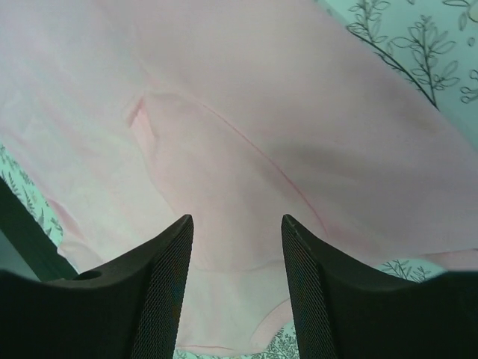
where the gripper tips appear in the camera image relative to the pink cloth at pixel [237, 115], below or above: below
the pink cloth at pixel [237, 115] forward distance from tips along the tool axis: 7.5 cm
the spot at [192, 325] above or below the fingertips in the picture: below
